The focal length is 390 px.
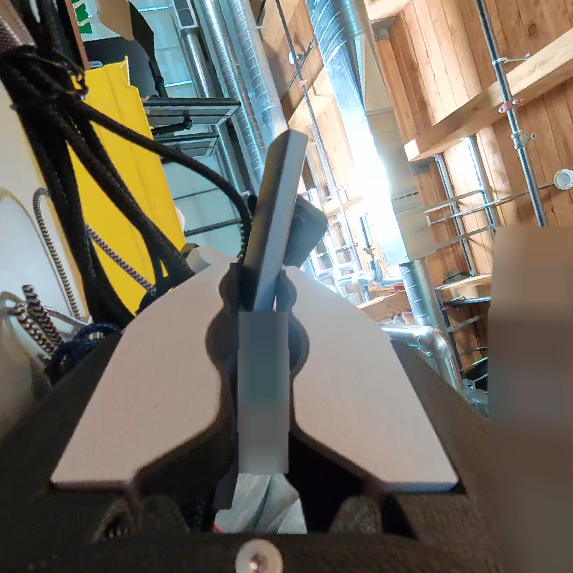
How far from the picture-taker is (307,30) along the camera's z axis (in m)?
4.804

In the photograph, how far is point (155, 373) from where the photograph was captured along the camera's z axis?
0.269 feet

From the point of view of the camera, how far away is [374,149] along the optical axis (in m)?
2.972

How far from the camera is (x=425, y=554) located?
0.167 feet

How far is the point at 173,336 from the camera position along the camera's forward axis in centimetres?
9.3

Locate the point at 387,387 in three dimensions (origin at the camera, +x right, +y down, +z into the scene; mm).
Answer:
(21, 21, 81)

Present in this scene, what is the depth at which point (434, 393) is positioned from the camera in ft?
0.263

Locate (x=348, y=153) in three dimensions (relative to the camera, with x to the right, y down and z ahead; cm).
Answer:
(71.1, -154.9, 469.4)

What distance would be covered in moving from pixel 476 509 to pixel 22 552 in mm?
67

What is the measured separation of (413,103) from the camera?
11.967ft

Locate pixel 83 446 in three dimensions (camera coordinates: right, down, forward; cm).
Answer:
(-3.6, 2.8, 6.6)

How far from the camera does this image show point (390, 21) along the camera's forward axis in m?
3.558

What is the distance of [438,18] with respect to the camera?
3.180 metres
